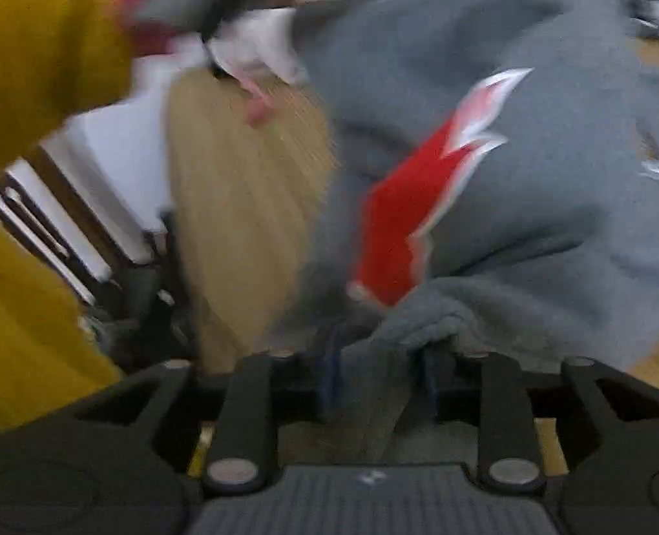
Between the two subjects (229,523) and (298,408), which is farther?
(298,408)

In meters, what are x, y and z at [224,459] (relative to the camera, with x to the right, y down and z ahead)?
(-0.016, 0.028, 0.066)

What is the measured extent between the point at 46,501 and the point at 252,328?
0.313 metres

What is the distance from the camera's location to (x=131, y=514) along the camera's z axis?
0.170 ft

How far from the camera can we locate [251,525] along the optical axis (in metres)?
0.052

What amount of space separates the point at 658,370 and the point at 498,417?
0.216m

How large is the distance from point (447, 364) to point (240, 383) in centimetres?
4.6

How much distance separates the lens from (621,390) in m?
0.080

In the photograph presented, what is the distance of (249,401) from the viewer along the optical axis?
85 mm

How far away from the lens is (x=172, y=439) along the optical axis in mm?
79

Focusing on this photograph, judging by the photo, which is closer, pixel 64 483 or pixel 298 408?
pixel 64 483

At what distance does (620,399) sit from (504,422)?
0.029 m

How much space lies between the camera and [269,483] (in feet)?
0.204

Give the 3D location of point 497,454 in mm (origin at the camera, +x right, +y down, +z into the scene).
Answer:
(24, 28, 64)

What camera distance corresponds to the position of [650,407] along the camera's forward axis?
7.2cm

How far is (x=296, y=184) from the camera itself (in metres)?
0.517
